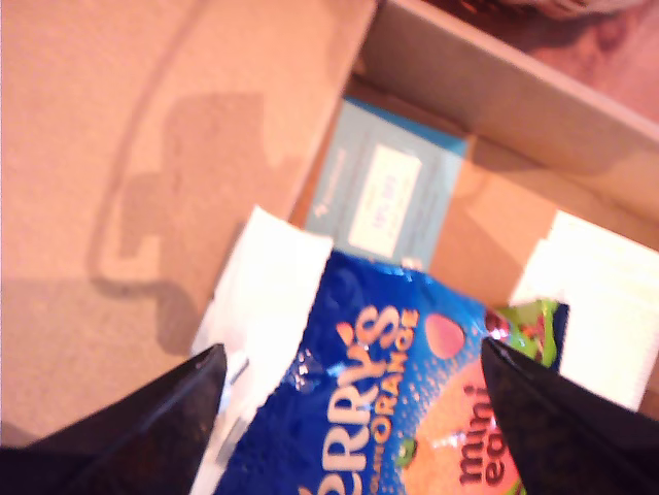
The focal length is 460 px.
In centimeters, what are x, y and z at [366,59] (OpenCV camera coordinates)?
(1.2, -7.8, 18.7)

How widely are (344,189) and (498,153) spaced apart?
0.252 feet

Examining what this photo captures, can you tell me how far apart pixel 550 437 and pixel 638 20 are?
0.24 meters

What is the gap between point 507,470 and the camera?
0.18 metres

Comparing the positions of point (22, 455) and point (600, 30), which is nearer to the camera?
point (22, 455)

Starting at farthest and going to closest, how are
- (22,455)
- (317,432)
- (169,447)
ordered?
(317,432) → (169,447) → (22,455)

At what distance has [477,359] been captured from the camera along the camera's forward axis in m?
0.17

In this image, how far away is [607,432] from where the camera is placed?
0.08 metres

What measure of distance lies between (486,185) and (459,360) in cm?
9.2

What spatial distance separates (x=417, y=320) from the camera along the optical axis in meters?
0.16

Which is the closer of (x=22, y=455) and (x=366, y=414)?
(x=22, y=455)

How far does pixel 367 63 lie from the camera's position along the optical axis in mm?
191

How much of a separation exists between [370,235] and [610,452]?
143 mm

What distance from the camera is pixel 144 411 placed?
0.09m

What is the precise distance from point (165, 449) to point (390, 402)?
3.30 inches

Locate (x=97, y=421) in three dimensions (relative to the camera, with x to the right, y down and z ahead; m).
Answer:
(-0.045, 0.032, 0.089)

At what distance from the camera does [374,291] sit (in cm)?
15.9

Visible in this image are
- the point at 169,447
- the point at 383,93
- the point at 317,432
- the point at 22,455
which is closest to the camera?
the point at 22,455

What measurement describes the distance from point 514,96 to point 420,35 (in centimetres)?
4.3

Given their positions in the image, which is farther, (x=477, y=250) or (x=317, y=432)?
(x=477, y=250)

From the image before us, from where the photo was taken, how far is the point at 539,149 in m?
0.21

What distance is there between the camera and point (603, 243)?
9.20 inches

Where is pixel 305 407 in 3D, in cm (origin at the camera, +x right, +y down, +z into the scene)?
(-1.0, 5.0, 15.1)
